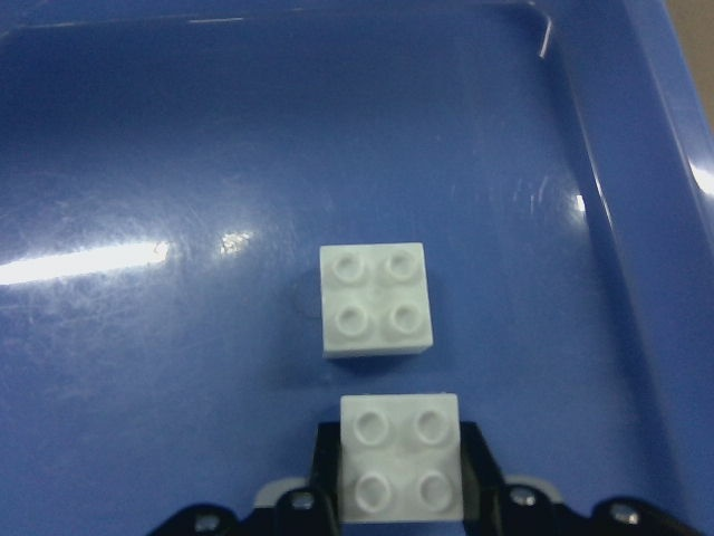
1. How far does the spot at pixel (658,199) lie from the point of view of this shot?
Around 17.2 cm
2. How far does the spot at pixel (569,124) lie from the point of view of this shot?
Around 19.9 cm
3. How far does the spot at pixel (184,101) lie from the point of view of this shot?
Around 19.1 cm
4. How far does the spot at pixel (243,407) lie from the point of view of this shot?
Around 16.1 cm
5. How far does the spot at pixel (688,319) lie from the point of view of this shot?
Around 16.2 cm
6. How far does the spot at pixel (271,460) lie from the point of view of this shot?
Around 15.7 cm
